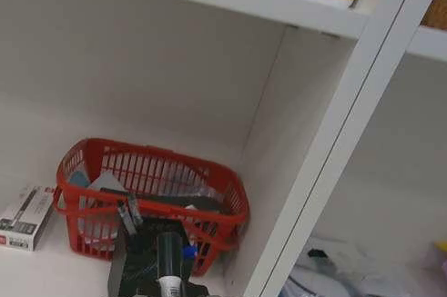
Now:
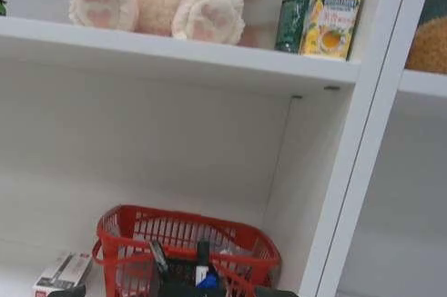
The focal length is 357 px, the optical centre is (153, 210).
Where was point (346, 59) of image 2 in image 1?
[353, 2]
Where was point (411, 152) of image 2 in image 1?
[407, 97]
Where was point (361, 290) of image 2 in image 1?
[327, 233]
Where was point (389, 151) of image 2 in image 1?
[383, 95]
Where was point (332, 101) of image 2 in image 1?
[330, 48]
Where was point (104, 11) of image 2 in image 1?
out of view
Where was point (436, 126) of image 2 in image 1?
[441, 69]
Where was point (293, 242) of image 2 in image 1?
[263, 202]
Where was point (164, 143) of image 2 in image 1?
[137, 70]
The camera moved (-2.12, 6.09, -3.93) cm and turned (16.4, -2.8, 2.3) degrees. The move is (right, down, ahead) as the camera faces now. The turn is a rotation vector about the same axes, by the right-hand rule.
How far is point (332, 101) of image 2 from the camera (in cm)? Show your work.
Same point in image 1: (330, 48)
Lens distortion: small
With the camera's turn undone = (330, 48) rotated by (-16.4, 2.8, -2.3) degrees = (332, 151)
Shift in y = 151 - 101 = 50 px
Pixels from centre = 151 - 210 = -59 px
Depth = (focal length · move down - pixels from centre · move ahead) / shift = (357 · 6.09 - (-59) · (-3.93)) / 50 = (2174.13 - 231.87) / 50 = 1942.26 / 50 = 38.8 cm
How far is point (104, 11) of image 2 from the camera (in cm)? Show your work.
Same point in image 1: out of view, so can't triangulate
Estimated depth ≈ 35.5 cm
